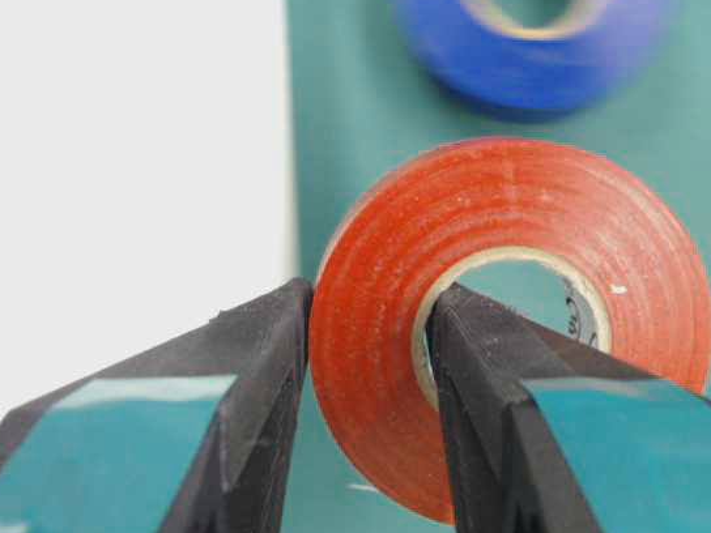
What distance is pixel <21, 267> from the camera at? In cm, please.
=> 24.7
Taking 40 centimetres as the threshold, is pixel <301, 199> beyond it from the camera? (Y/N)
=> N
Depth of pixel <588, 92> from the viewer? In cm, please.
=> 23.1
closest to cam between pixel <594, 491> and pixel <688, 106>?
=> pixel <594, 491>
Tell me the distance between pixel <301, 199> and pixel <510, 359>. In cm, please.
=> 15.3
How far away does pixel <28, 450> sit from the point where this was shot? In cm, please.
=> 8.1
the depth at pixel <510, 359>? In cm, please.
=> 10.7
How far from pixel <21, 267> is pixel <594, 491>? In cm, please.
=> 20.9
